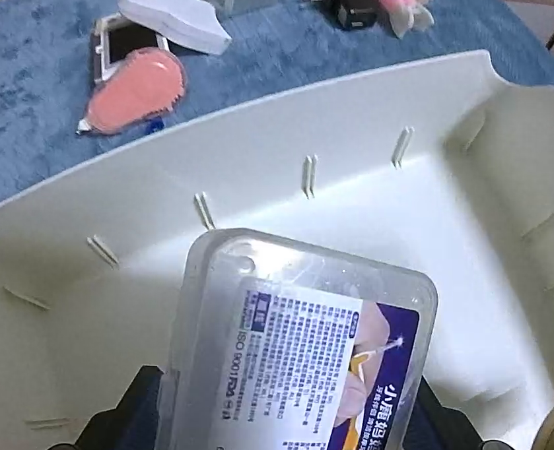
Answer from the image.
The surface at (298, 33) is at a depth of 11.6 inches.
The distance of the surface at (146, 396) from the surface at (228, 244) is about 1.7 inches.
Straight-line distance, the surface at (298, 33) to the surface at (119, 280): 8.8 inches.
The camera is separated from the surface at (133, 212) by 7.2 inches.
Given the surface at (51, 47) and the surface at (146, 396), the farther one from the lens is the surface at (51, 47).
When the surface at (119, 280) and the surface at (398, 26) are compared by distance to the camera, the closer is the surface at (119, 280).
